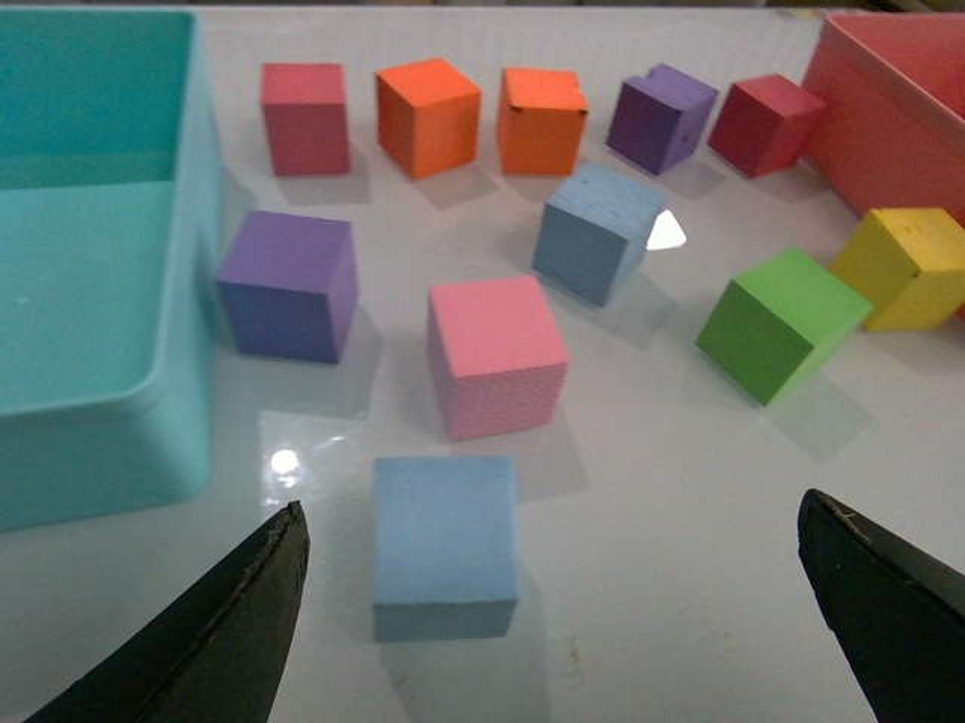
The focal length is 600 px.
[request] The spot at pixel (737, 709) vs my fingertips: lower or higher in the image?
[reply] Lower.
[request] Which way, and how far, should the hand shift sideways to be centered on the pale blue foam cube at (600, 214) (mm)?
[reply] 65 mm right.
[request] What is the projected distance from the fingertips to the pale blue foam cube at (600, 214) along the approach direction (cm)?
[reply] 29.2 cm.
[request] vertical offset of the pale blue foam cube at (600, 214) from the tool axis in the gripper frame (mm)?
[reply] 33 mm down.
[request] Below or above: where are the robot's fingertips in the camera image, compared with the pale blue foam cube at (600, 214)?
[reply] Below.
